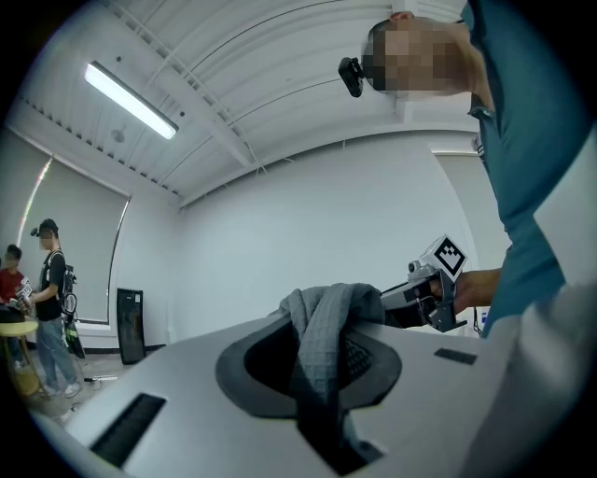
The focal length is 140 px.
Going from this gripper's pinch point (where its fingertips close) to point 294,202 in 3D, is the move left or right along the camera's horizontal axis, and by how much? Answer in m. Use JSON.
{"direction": "left", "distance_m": 0.074}

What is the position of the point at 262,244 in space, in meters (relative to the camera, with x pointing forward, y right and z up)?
(1.448, -0.398, -0.030)

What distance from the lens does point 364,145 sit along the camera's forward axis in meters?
1.327

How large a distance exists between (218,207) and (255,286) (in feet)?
4.494

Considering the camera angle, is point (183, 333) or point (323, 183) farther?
point (183, 333)

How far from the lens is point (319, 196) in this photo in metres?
1.355

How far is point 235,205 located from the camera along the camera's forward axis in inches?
70.33

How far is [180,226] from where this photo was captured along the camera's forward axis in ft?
7.475

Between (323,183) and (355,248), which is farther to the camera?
(323,183)

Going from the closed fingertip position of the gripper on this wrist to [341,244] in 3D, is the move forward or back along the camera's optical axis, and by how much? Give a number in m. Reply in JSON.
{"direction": "forward", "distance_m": 1.046}

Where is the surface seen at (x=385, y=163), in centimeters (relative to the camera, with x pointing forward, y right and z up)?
(118.2, 85.3, 77.8)

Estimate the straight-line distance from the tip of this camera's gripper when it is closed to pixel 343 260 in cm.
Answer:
106.7

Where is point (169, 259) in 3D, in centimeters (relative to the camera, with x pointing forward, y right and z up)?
(198.7, -236.5, -32.0)

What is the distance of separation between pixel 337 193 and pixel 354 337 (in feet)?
4.480

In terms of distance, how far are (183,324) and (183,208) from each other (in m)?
2.169

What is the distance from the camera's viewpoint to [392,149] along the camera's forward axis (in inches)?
46.90

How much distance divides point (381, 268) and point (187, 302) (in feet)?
8.272

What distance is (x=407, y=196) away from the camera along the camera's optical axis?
40.79 inches

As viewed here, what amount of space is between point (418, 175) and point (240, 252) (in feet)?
6.607

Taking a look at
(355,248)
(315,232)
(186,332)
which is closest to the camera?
(355,248)

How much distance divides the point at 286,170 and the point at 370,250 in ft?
4.331

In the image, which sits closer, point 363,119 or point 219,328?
point 363,119

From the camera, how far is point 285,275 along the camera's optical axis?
1.259m

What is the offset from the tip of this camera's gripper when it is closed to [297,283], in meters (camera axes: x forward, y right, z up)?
(1.092, -0.038, -0.315)

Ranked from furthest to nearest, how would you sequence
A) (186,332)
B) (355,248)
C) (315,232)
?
1. (186,332)
2. (315,232)
3. (355,248)

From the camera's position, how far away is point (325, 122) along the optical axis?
1276 millimetres

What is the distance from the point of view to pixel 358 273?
104.4cm
